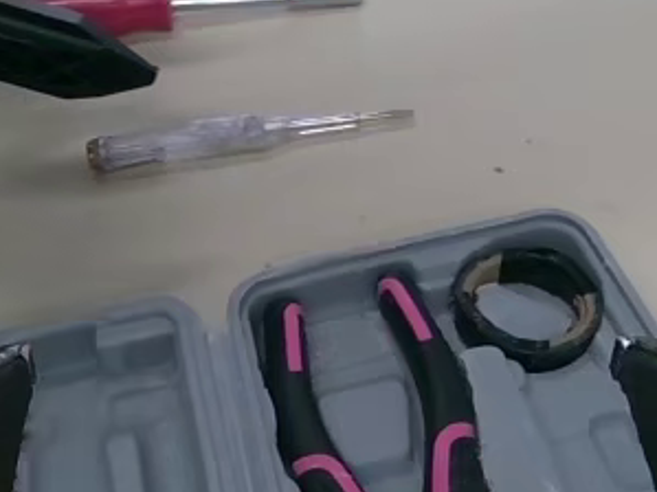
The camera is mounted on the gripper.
does the spot at (31,141) sit closer to the lens than the spot at (266,367) does
(yes/no)

No

Would you say the spot at (460,247) or the spot at (242,113) is farther from the camera?

The spot at (242,113)

For this image, is the camera closer to the spot at (236,238) or not, when compared with the spot at (598,277)? (yes/no)

No

Less than 13 cm from the camera: is that where the spot at (223,203) is? (yes/no)

No

Give an estimate of the distance between the spot at (242,113) and the spot at (460,247).

12.7 cm

